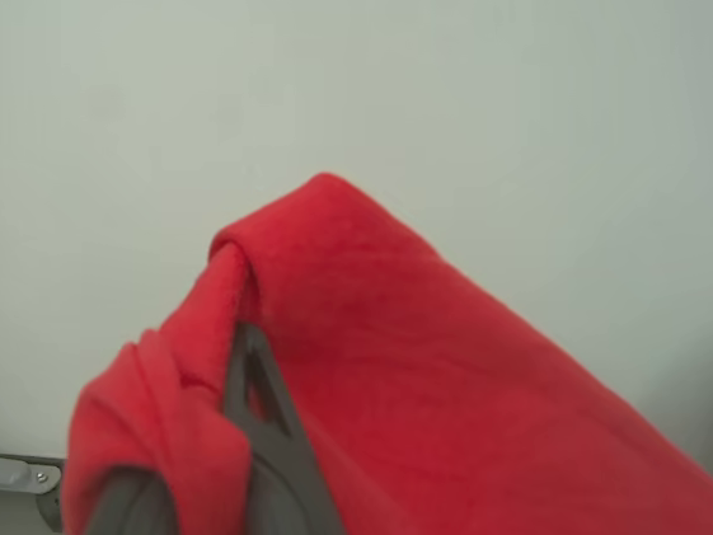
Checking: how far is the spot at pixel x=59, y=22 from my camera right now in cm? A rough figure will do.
51 cm

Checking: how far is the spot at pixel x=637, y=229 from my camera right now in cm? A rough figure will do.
52 cm

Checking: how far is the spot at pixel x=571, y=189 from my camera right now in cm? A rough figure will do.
51 cm

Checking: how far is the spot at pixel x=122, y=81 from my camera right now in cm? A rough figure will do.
53 cm

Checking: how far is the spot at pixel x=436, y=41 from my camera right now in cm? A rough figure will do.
48 cm

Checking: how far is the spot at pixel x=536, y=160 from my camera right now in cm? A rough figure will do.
51 cm

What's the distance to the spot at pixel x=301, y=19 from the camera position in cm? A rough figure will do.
49 cm

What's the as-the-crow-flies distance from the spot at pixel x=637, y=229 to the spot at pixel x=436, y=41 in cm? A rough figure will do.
21 cm

